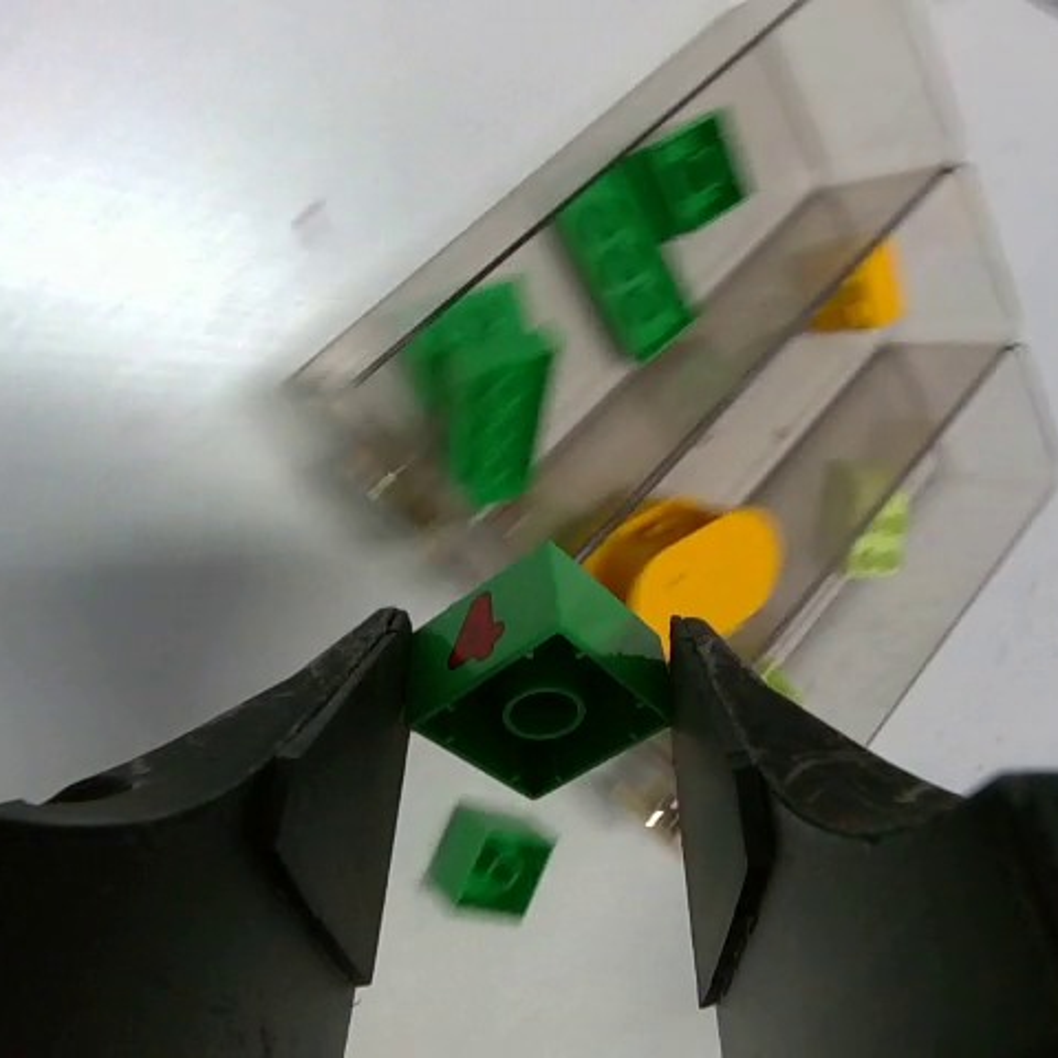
Looking at the long dark green lego at (538, 682), how wide is it? Round it. Say it as you would aloud.
four centimetres
Looking at this photo, what's the depth of the long dark green lego at (538, 682)? Round it. Say it as you would aloud.
thirteen centimetres
